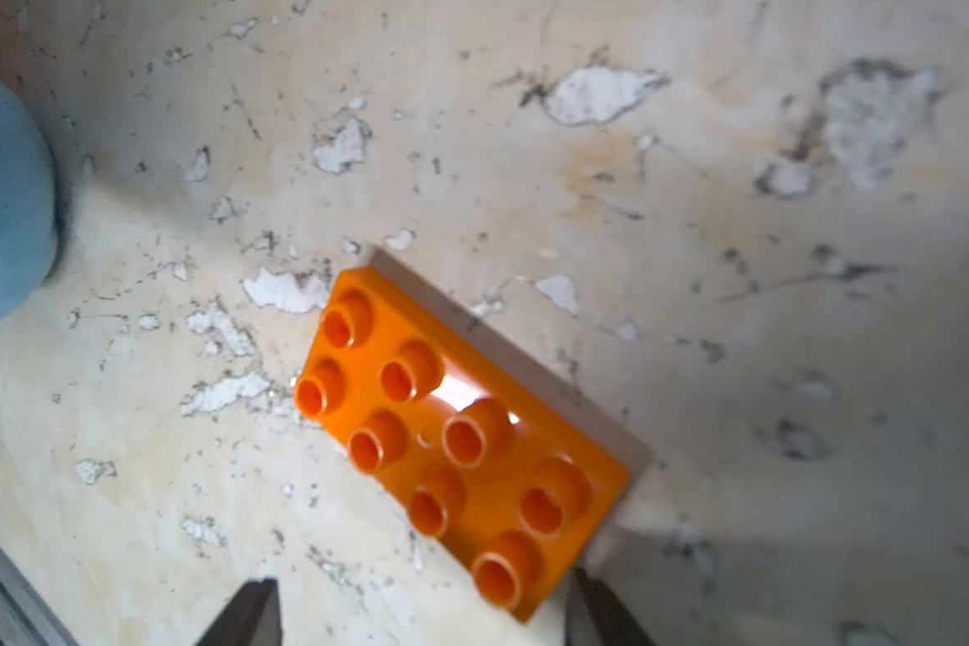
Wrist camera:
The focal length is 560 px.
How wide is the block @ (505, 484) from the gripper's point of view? 0.031 metres
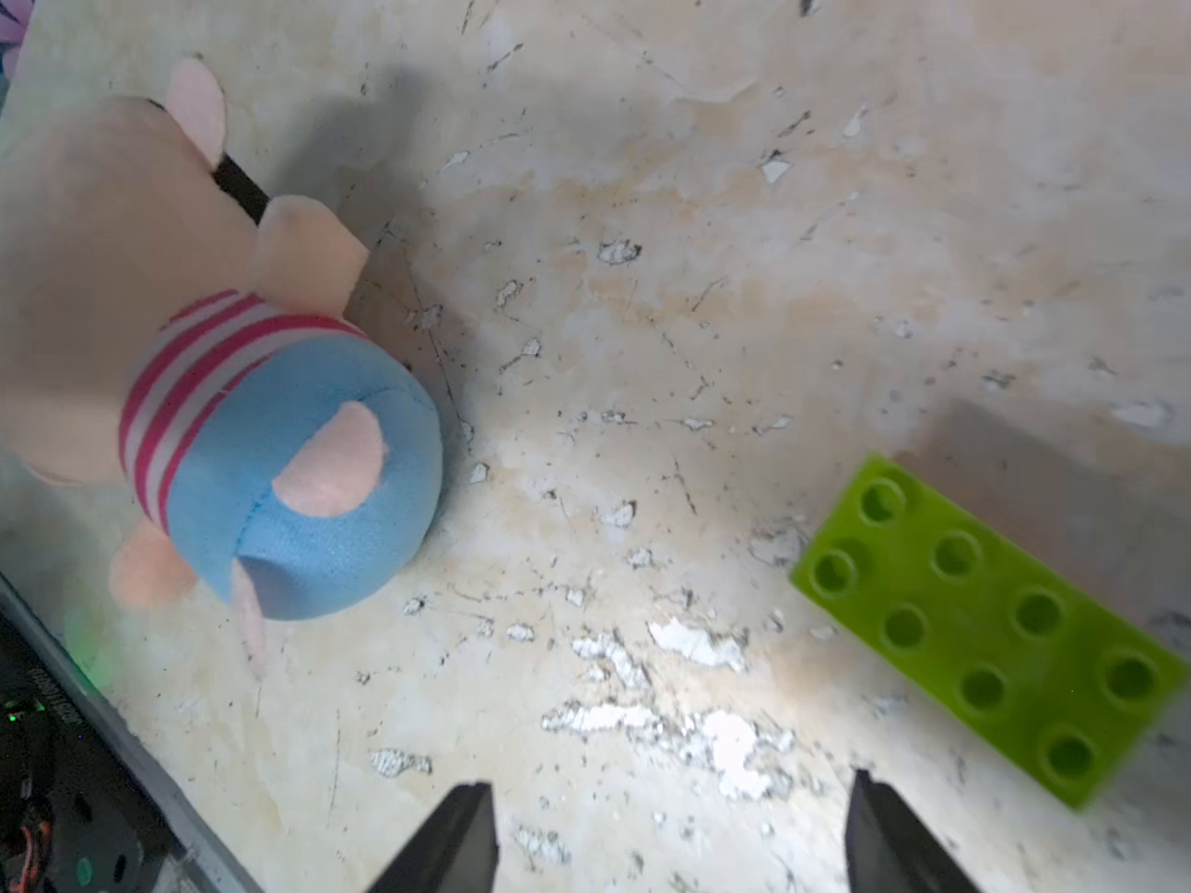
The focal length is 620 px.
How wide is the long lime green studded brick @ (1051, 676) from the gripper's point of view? 0.030 metres
